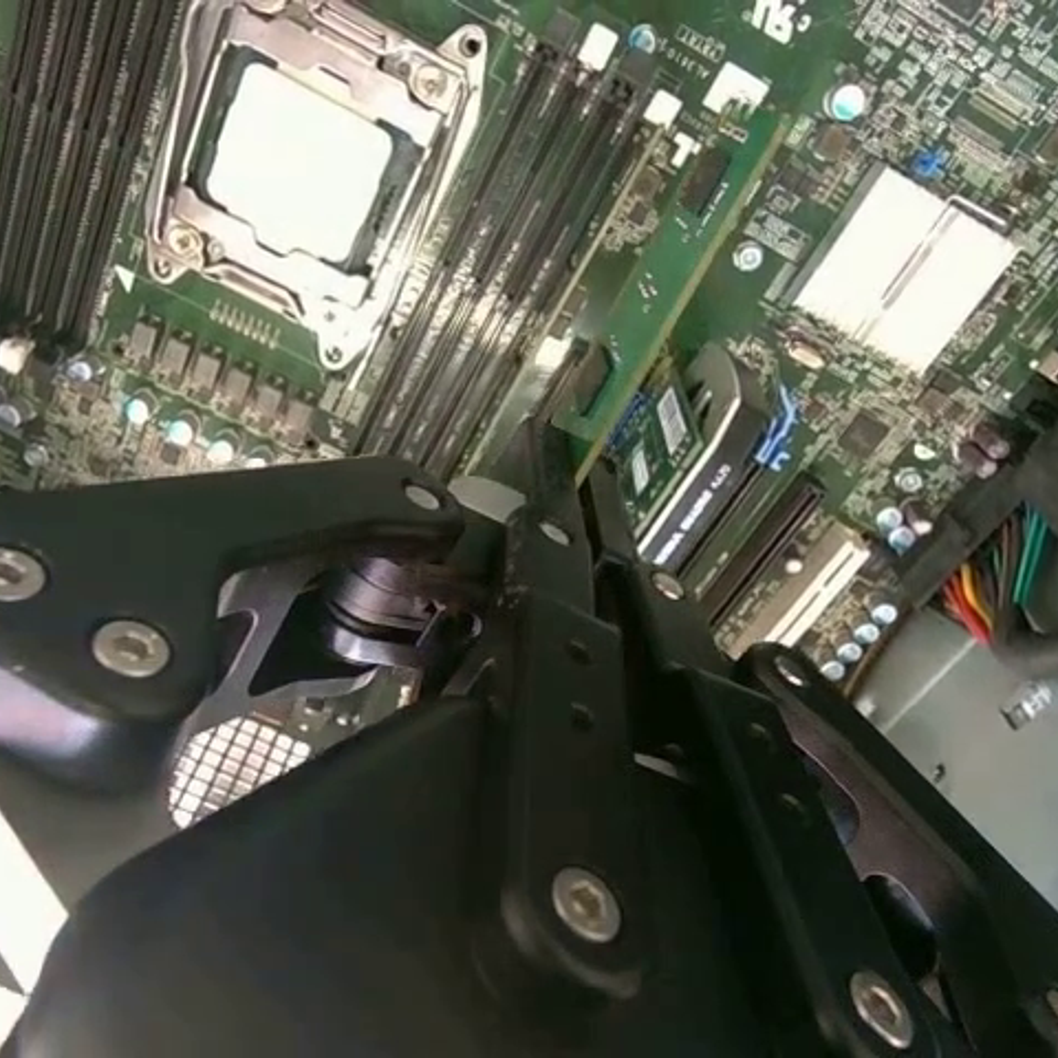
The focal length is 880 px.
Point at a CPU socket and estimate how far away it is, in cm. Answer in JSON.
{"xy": [316, 137], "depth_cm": 23.2}
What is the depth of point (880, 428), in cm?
26.4
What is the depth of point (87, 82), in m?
0.234
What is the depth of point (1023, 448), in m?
0.259
